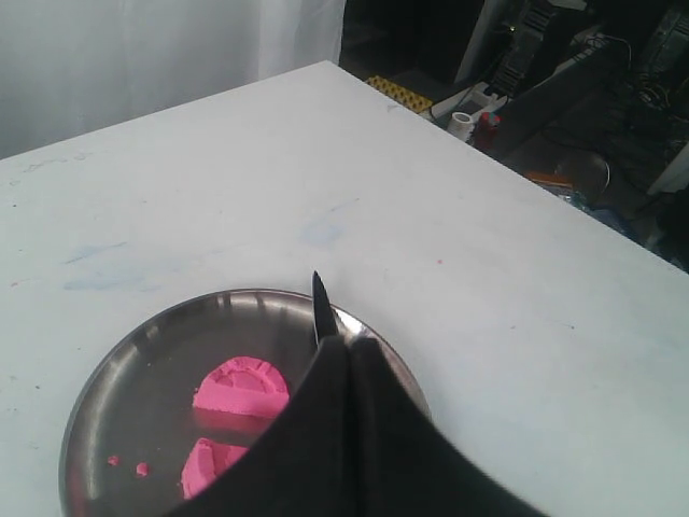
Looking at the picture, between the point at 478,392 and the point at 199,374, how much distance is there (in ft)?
0.79

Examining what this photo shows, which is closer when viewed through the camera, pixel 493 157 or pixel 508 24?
pixel 493 157

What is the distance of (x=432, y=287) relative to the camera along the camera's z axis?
0.56 metres

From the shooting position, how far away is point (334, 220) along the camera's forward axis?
0.61 meters

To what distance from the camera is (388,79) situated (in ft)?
8.72

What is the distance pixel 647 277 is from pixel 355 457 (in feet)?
2.18

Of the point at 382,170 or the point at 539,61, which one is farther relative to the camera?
the point at 539,61

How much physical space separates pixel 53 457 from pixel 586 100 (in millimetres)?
3323

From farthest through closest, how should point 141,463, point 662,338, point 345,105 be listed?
point 345,105 → point 662,338 → point 141,463

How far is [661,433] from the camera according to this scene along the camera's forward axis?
475 millimetres

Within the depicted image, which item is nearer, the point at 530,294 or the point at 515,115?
the point at 530,294

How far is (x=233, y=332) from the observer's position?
1.517 feet

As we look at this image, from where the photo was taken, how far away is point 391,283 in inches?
21.71

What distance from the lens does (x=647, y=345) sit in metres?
0.56

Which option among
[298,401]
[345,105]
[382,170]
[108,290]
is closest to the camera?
[298,401]

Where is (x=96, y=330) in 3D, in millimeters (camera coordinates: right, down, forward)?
(-205, 80, 444)

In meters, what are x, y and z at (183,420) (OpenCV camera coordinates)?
(-0.118, 0.139, 0.397)

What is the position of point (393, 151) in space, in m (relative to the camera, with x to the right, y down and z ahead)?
(0.072, -0.118, 0.750)

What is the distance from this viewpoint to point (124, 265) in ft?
1.65

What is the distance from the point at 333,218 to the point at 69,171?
0.29m

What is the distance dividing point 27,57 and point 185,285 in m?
0.33

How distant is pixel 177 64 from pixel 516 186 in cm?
50.5

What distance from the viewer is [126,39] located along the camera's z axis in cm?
67.4
